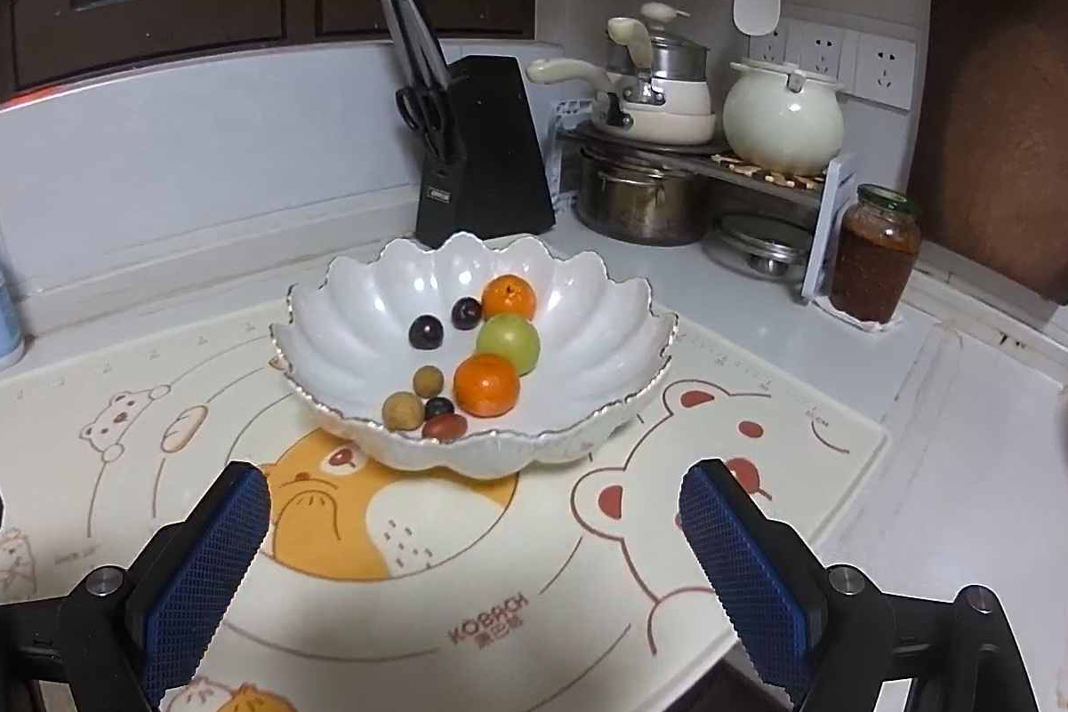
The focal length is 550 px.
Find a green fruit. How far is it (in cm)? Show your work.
Position in the image: (509, 344)
Edges: (483, 325), (539, 356)
Span in pixels = √((539 − 483)² + (356 − 325)²) = 64 px
Physical span ≈ 4.8 cm
Depth = focal length × physical span / span in pixels = 550 × 4.8 / 64 = 41.2 cm
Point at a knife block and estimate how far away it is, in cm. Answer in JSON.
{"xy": [485, 153], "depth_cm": 61.0}
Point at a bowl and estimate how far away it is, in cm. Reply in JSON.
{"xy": [591, 313], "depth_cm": 45.8}
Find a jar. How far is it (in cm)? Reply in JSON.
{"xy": [873, 255], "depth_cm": 47.9}
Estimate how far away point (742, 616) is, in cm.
7.6
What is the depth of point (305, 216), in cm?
63.5
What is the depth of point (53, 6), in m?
0.404
